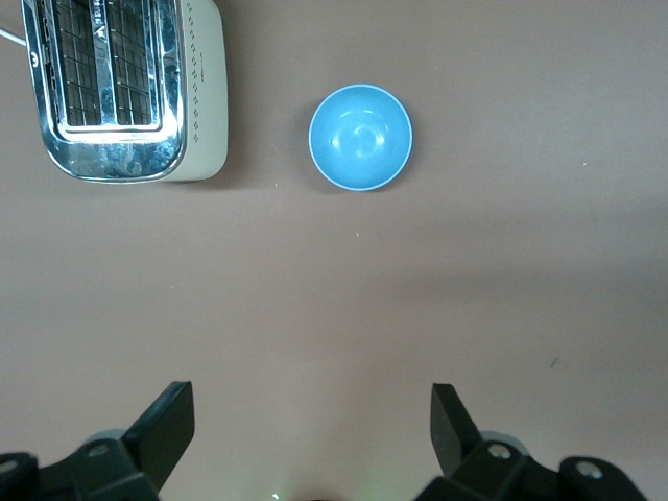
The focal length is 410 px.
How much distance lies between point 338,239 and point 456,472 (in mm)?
513

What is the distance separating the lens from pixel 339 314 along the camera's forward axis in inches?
24.55

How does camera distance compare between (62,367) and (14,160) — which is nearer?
(14,160)

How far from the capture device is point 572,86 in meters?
0.56

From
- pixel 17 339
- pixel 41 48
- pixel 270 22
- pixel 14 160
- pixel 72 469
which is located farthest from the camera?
pixel 17 339

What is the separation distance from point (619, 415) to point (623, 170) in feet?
1.27

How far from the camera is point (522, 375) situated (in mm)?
634

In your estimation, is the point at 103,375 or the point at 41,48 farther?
the point at 103,375

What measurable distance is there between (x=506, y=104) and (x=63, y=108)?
545 millimetres

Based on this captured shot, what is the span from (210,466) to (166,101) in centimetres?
57.8

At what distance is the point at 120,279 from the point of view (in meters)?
0.62

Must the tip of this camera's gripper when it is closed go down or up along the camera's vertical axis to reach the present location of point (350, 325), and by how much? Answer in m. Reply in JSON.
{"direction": "down", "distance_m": 0.046}

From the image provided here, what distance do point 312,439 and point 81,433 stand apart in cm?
38.6

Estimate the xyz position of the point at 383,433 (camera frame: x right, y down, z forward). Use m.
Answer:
(0.076, 0.292, 0.658)

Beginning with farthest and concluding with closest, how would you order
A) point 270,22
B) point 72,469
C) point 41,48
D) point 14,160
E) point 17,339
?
point 17,339, point 14,160, point 270,22, point 41,48, point 72,469

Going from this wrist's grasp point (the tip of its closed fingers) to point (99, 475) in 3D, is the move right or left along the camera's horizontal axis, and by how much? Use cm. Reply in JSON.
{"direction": "left", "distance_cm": 4.7}

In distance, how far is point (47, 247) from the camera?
0.61m

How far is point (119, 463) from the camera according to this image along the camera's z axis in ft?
0.33

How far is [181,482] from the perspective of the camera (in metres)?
0.68

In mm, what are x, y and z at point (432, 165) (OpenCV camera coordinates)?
(137, -129, 582)

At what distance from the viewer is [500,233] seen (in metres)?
0.60

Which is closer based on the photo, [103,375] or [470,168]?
[470,168]

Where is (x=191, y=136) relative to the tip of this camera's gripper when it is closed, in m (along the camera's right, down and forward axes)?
(-0.146, -0.190, 0.268)

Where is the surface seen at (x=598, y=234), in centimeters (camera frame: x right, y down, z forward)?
(38.5, -3.1, 59.1)

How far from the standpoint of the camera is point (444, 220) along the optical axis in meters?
0.59

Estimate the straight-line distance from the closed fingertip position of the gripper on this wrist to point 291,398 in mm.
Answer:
518

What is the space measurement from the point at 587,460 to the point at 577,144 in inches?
23.10
